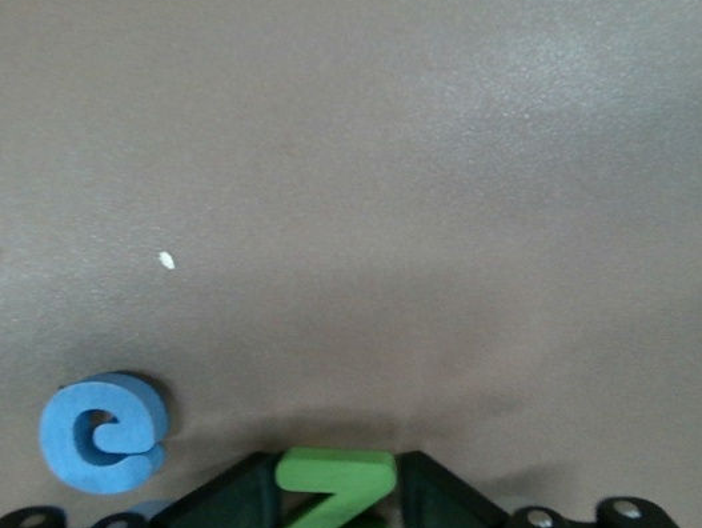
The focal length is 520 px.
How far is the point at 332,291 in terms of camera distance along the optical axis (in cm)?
13.8

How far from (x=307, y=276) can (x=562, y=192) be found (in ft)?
0.232

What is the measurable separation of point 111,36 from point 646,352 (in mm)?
164

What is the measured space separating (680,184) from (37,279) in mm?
173

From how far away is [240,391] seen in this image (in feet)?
0.468

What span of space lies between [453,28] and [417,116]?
2.4 cm

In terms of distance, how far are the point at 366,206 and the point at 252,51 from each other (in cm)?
4.9

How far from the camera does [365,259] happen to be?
13.7 centimetres

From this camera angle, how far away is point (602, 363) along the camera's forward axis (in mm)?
135

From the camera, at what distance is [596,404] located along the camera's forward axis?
0.447 ft

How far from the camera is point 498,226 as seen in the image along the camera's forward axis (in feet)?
0.439

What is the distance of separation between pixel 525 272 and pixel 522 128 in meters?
0.037

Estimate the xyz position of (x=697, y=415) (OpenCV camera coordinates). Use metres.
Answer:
(0.095, 0.041, 0.135)

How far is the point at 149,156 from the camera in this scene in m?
0.139

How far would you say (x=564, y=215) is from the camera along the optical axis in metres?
0.132

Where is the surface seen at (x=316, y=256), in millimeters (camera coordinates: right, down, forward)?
(-9, -2, 138)

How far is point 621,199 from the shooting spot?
131mm

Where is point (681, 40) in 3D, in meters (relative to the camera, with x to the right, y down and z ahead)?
(0.084, -0.057, 0.126)
